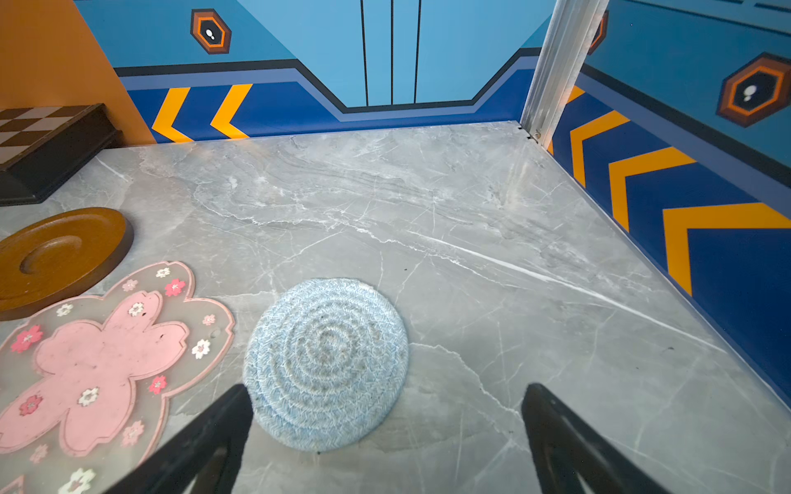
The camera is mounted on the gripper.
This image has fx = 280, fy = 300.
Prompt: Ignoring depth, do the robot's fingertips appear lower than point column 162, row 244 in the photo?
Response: yes

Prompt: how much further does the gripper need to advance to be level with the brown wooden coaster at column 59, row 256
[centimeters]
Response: 15.1 centimeters

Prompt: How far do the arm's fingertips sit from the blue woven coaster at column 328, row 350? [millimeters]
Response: 100 millimeters

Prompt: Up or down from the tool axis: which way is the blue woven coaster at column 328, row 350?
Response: down

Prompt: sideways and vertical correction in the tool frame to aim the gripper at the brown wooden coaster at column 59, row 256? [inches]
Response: 11.1 inches to the left, 1.3 inches down

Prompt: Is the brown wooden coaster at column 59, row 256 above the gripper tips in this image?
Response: yes

